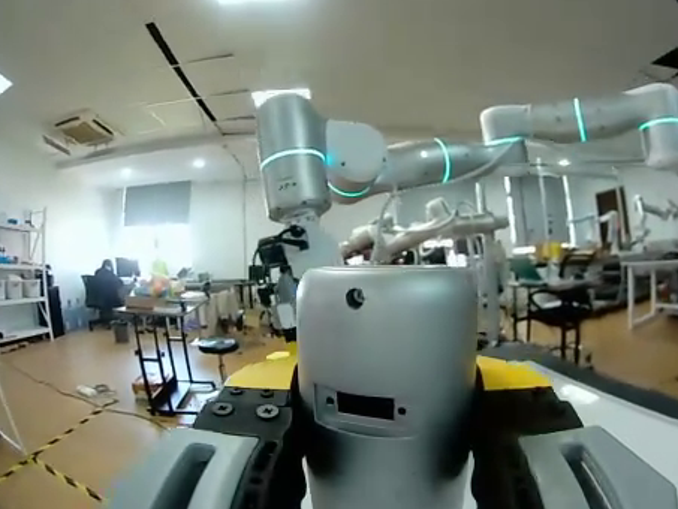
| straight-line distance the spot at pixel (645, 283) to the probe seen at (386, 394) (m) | 5.15 |
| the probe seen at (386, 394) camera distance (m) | 0.07 |
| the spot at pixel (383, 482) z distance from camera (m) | 0.07 |
